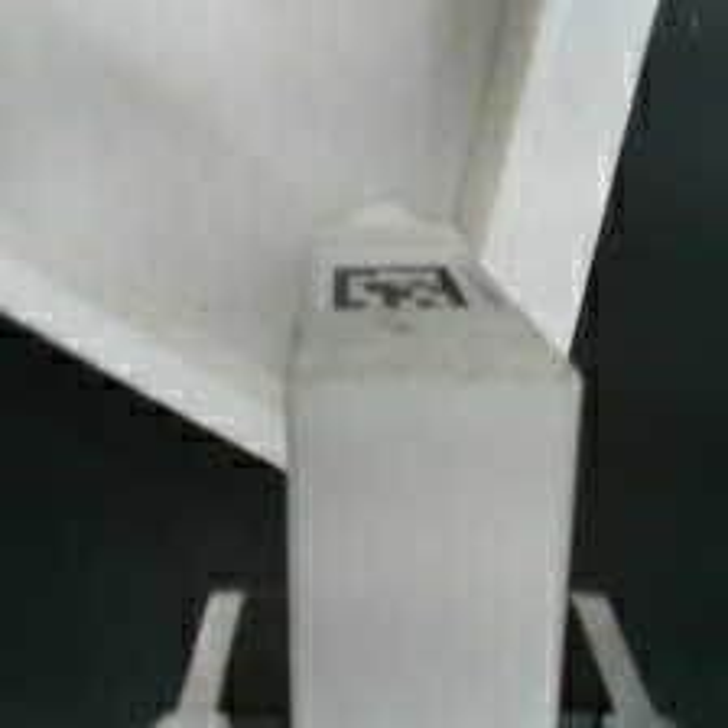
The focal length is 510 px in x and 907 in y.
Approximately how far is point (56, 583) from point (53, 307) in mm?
56

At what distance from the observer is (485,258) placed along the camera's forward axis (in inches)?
4.90

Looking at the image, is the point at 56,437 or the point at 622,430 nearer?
the point at 56,437

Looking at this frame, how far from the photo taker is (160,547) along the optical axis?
0.145 m

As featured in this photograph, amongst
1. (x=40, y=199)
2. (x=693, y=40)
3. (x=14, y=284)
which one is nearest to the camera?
(x=14, y=284)

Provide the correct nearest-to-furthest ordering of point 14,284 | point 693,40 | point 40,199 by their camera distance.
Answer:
point 14,284 → point 40,199 → point 693,40

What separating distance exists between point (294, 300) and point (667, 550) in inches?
5.24

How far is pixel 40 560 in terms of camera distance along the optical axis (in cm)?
14.1

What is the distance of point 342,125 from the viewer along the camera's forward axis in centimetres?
14.1

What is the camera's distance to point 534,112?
122 millimetres

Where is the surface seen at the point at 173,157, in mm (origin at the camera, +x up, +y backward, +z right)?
(29, -134, -51)

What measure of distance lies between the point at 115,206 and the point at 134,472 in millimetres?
41

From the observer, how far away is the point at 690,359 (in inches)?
6.61

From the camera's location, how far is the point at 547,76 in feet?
0.400

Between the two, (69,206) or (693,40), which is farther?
(693,40)

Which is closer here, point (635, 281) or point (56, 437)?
point (56, 437)

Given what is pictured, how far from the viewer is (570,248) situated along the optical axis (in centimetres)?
12.6

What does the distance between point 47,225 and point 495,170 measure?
113 mm

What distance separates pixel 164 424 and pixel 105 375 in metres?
0.016

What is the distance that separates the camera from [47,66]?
127 millimetres

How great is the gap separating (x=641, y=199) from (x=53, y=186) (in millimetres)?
167

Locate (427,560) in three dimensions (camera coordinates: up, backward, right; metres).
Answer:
(-0.012, -0.055, 0.006)

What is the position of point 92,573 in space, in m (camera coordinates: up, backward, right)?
(-0.034, -0.143, -0.077)
